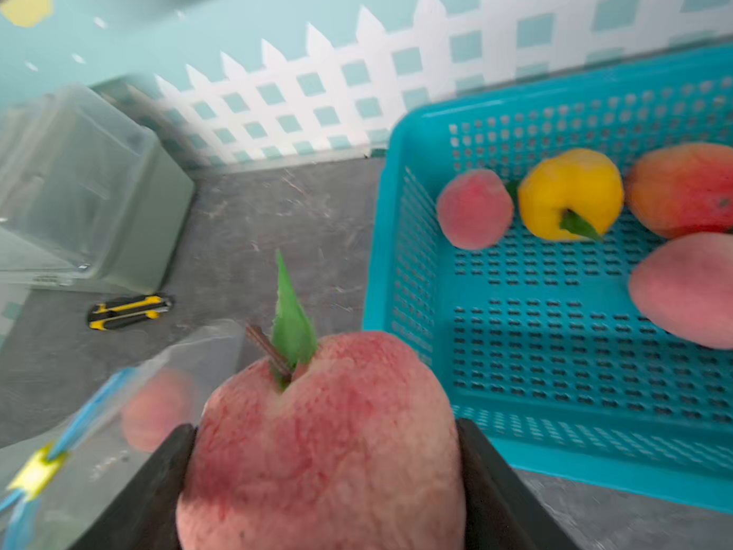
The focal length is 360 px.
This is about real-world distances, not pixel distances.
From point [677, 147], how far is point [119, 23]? About 22.6 in
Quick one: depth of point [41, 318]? About 22.6 in
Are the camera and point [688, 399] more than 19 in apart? Nope
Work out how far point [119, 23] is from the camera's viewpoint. About 15.0 in
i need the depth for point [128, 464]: About 14.9 in
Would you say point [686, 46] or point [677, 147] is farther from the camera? Point [686, 46]
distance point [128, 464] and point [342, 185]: About 15.7 in
